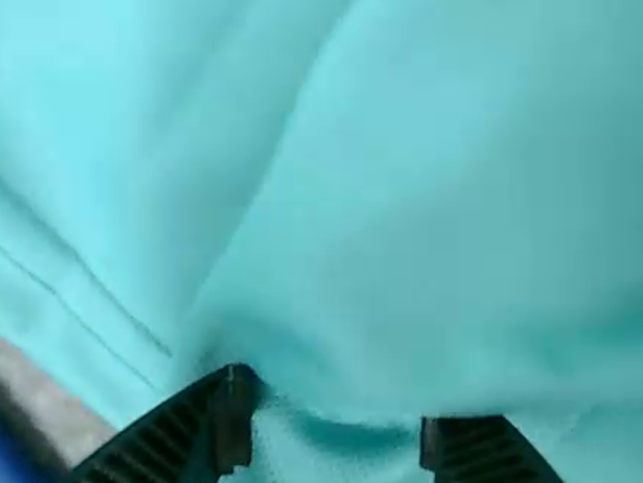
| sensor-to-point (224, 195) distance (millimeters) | 111 |
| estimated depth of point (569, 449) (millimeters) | 124 |
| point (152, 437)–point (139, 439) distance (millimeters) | 2 |
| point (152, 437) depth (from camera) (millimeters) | 103 |
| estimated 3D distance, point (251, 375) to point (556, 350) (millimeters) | 54 |
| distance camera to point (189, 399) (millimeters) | 112 |
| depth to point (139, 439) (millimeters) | 102 |
